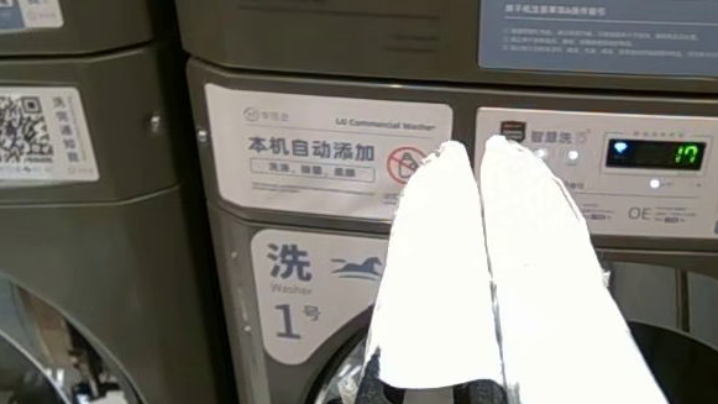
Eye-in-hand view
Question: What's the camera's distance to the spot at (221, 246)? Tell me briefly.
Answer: In camera coordinates, the spot at (221, 246) has a depth of 28.0 inches.

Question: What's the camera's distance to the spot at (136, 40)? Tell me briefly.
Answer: In camera coordinates, the spot at (136, 40) has a depth of 25.3 inches.

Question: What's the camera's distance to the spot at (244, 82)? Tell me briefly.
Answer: In camera coordinates, the spot at (244, 82) has a depth of 23.8 inches.

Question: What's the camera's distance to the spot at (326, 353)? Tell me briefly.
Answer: In camera coordinates, the spot at (326, 353) has a depth of 29.0 inches.

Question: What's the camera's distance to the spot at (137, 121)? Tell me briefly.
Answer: In camera coordinates, the spot at (137, 121) has a depth of 26.6 inches.

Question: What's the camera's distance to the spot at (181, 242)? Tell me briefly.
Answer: In camera coordinates, the spot at (181, 242) has a depth of 29.6 inches.

